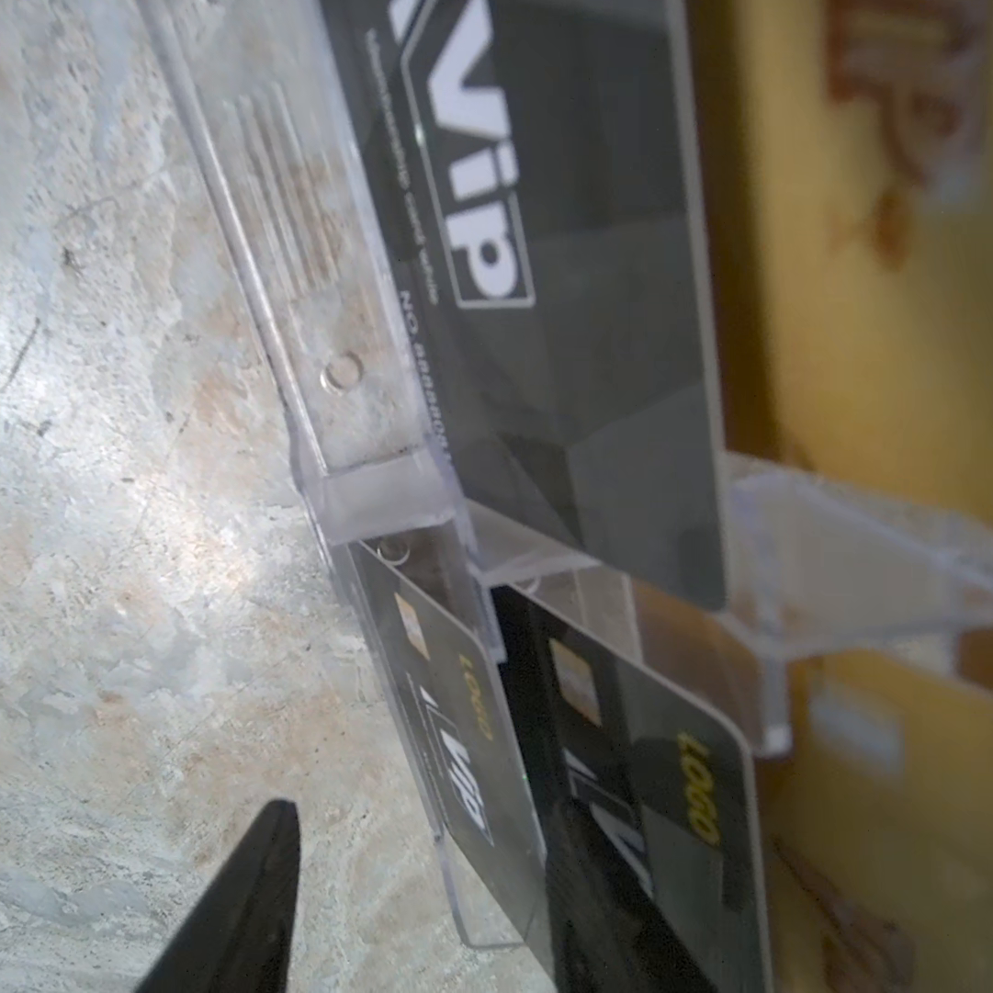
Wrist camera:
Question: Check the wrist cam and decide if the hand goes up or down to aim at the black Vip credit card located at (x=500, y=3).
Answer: up

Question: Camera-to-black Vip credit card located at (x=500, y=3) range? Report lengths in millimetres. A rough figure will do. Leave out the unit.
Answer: 54

